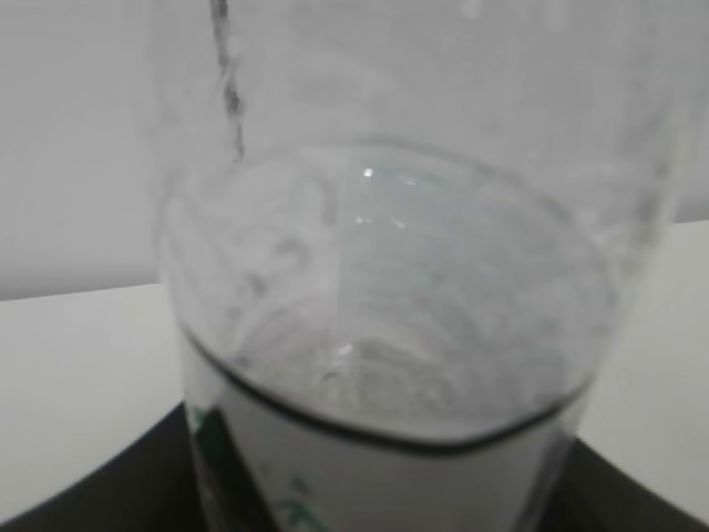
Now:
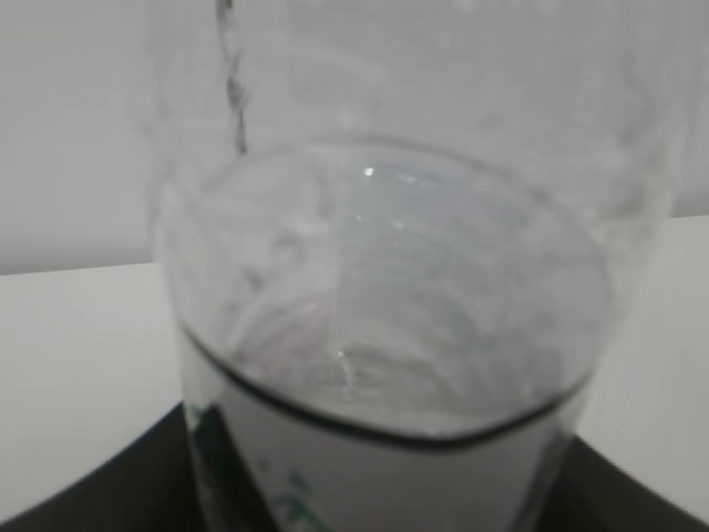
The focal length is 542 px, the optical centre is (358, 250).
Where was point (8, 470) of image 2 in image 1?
[47, 475]
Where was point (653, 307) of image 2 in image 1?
[598, 315]
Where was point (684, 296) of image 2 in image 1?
[626, 304]
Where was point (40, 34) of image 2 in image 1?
[56, 94]
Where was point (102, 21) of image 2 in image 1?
[111, 81]
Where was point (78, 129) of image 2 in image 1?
[90, 172]
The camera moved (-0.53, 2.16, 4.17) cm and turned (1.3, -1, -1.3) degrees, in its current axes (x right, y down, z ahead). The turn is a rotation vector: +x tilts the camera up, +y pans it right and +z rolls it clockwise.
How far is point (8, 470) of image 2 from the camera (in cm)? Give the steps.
In image 1: (47, 475)
Lens distortion: small
With the camera's turn undone = (47, 475) rotated by (-1.3, 1, 1.3) degrees = (51, 480)
Parallax in x = 51 - 8 = 43 px
Pixels from centre = 51 - 358 = -307 px
Depth = (focal length * move right - pixels from centre * move ahead) / parallax = (542 * (-0.53) - (-307) * 4.17) / 43 = (-287.26 - (-1280.19)) / 43 = 992.93 / 43 = 23.1 cm
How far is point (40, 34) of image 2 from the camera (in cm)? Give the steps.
In image 1: (56, 94)
Lens distortion: small
With the camera's turn undone = (56, 94) rotated by (-1.3, 1, 1.3) degrees = (74, 102)
Parallax in y = 102 - 34 = 68 px
Pixels from centre = 102 - 250 = -148 px
Depth = (focal length * move down - pixels from centre * move ahead) / parallax = (542 * 2.16 - (-148) * 4.17) / 68 = (1170.72 - (-617.16)) / 68 = 1787.88 / 68 = 26.3 cm
